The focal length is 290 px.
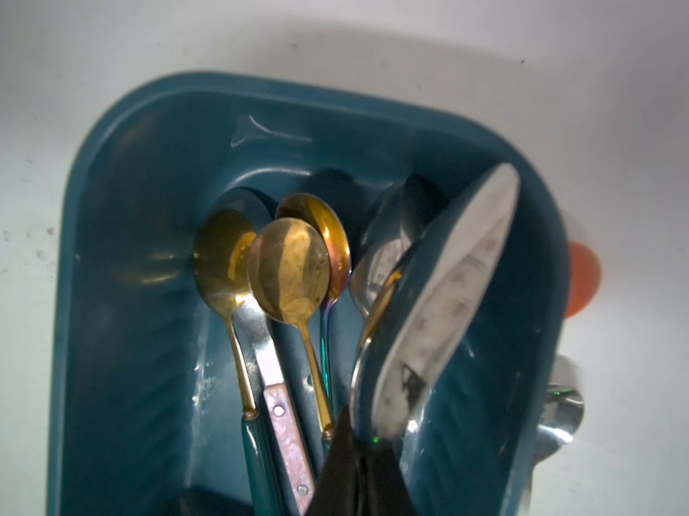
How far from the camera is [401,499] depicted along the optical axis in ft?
0.197

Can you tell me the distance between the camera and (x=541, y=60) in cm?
13.8

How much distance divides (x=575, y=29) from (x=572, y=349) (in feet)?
0.494

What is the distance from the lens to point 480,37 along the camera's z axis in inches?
5.46

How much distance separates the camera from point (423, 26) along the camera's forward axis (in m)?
0.140

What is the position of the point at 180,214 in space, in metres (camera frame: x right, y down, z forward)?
(-0.080, -0.020, 0.143)

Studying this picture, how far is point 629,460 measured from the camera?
6.25 inches

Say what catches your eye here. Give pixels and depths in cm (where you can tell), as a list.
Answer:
- spoon (454, 277)
- storage box (127, 187): 11.4 cm

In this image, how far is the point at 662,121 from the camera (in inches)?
5.44

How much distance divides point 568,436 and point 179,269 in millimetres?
227

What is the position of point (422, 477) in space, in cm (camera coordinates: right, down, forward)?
(4.1, 10.7, 15.1)

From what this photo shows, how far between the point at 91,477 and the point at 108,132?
12.9cm

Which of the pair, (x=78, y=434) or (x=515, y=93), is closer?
(x=78, y=434)

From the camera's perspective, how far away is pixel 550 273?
87mm

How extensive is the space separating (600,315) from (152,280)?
22.6 cm

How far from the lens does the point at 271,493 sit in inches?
6.36

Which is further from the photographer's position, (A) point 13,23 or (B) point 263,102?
(A) point 13,23
